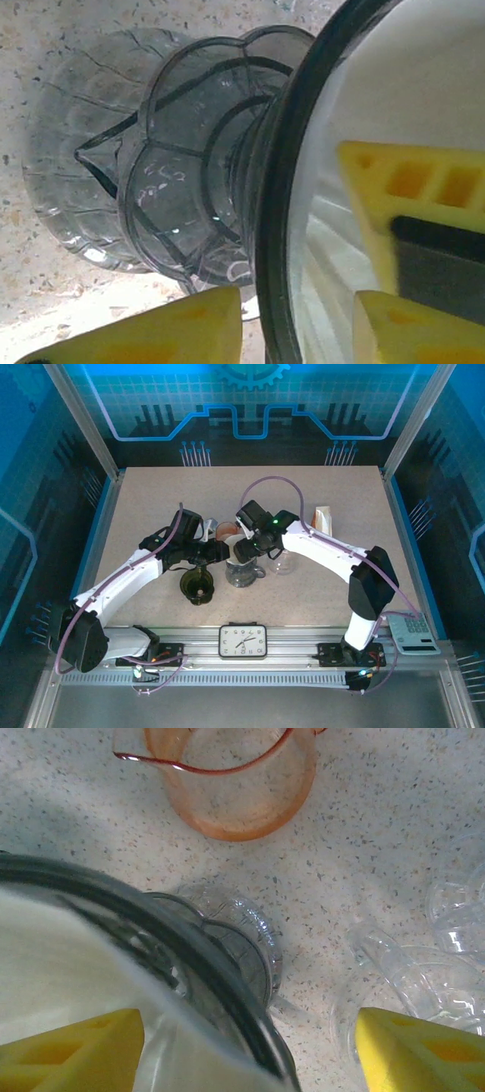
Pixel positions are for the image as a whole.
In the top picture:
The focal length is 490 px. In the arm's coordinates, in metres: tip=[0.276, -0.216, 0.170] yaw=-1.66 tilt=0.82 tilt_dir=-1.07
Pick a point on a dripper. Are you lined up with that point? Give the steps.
Dripper: at (202, 162)
Spot straight below the gripper: (153, 244)
Gap right in the picture ≈ 0.014 m
Gap up in the picture ≈ 0.024 m
Picture right, in the arm's axes = (cos(yaw), sin(yaw)) = (cos(-1.66), sin(-1.66)) = (-0.089, -0.996)
Picture up, in the arm's axes = (-sin(yaw), cos(yaw)) = (0.996, -0.089)
Move = gap right · picture right + gap up · picture up = 0.014 · (-0.089, -0.996) + 0.024 · (0.996, -0.089) = (0.023, -0.016) m
New position = tip + move = (0.276, -0.216) + (0.023, -0.016) = (0.299, -0.232) m
Distance to move = √(0.023² + (-0.016)²) = 0.028 m
Lined up (within 0.02 m)? 0.028 ≥ 0.02, so no
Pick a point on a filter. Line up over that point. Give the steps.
Filter: at (478, 74)
Spot straight below the gripper: (153, 244)
Gap right in the picture ≈ 0.058 m
Gap up in the picture ≈ 0.048 m
Picture right, in the arm's axes = (cos(yaw), sin(yaw)) = (cos(-1.66), sin(-1.66)) = (-0.089, -0.996)
Picture up, in the arm's axes = (-sin(yaw), cos(yaw)) = (0.996, -0.089)
Move = gap right · picture right + gap up · picture up = 0.058 · (-0.089, -0.996) + 0.048 · (0.996, -0.089) = (0.043, -0.062) m
New position = tip + move = (0.276, -0.216) + (0.043, -0.062) = (0.319, -0.278) m
Distance to move = √(0.043² + (-0.062)²) = 0.075 m
Lined up before the move (within 0.02 m)? 0.075 ≥ 0.02, so no
